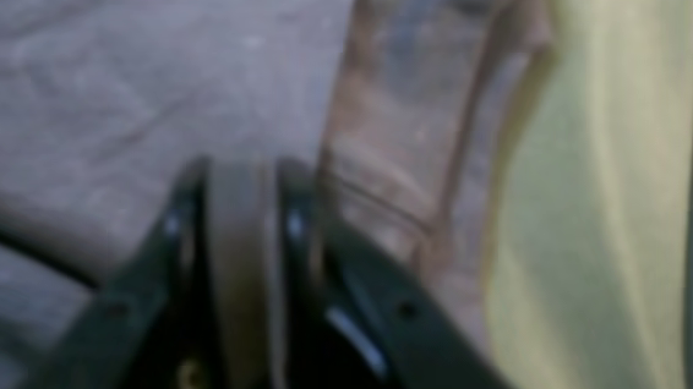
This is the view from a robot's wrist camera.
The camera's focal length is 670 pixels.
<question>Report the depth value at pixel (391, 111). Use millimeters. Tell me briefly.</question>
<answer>The estimated depth of pixel (391, 111) from the camera is 203mm.</answer>
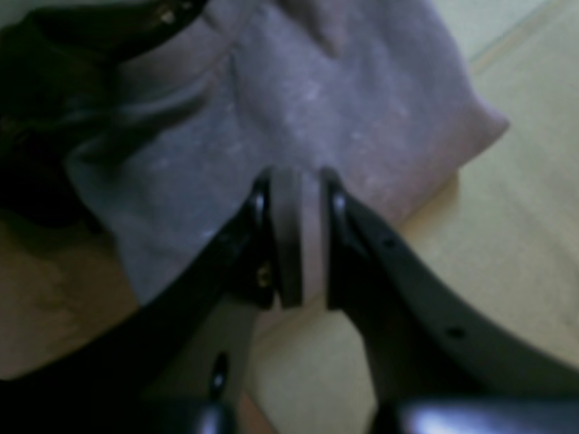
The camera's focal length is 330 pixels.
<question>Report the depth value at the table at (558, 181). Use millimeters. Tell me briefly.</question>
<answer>The estimated depth of the table at (558, 181) from the camera is 204mm.</answer>
